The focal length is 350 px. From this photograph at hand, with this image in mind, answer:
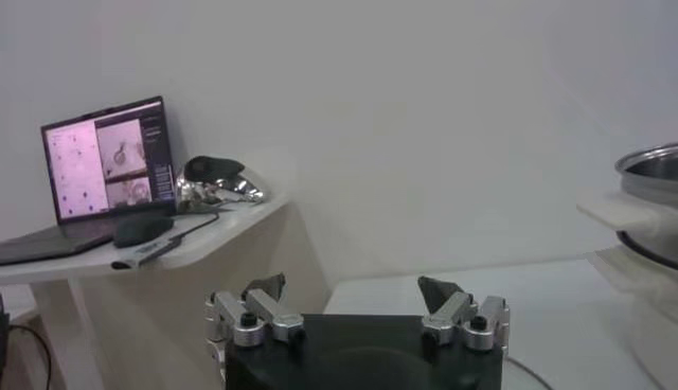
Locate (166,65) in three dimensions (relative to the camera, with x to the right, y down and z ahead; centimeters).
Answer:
(-37.2, -28.1, 74.0)

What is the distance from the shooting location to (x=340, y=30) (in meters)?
0.66

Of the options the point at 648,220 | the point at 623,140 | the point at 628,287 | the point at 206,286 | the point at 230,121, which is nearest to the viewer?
the point at 648,220

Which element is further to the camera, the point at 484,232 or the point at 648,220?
the point at 484,232

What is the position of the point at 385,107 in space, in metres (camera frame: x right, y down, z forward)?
(0.085, -0.170, 0.668)

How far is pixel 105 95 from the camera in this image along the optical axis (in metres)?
0.79

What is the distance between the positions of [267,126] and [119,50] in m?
0.38

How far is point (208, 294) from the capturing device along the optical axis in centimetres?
82.7

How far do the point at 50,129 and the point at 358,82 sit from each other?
72.5 centimetres

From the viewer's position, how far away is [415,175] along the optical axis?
681 mm

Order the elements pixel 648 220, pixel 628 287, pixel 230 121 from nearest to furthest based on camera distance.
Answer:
1. pixel 648 220
2. pixel 628 287
3. pixel 230 121

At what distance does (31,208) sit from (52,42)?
41.7 centimetres

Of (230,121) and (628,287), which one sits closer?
(628,287)

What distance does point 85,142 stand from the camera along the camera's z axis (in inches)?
30.75

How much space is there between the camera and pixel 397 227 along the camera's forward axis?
0.71 metres

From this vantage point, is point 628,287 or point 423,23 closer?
point 628,287

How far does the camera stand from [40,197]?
0.88 metres

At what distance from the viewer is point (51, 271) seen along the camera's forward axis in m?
0.47

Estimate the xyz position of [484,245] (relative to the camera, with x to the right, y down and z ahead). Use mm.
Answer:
(282, 95, 681)

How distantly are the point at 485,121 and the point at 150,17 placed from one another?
713mm

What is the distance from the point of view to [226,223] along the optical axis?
0.54 metres

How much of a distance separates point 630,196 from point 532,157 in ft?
1.08

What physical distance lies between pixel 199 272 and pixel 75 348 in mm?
293
